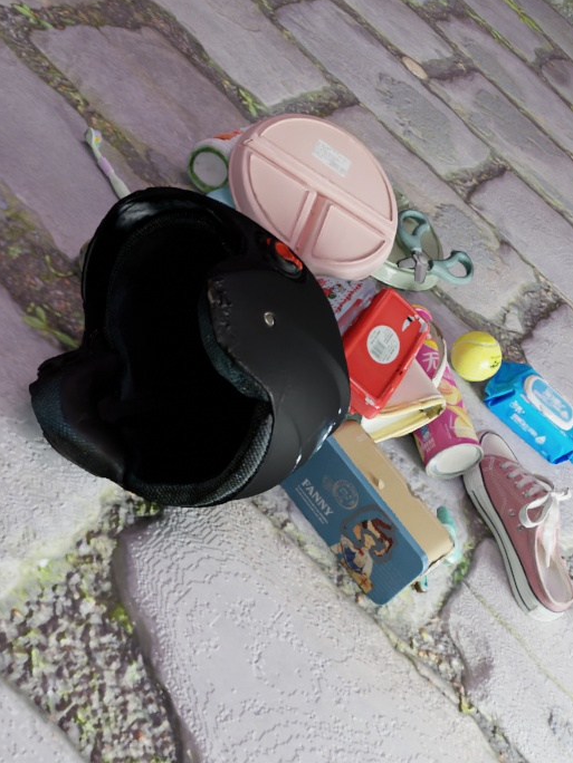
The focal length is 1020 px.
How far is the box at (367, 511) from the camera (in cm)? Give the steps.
Opposite edges: (315, 451), (419, 578)
Actual span ≈ 15.9 cm
Apparent span = √((419 - 315)² + (578 - 451)²) = 164 px
Depth = focal length · actual span / apparent span = 1020 · 15.9 / 164 = 98.9 cm
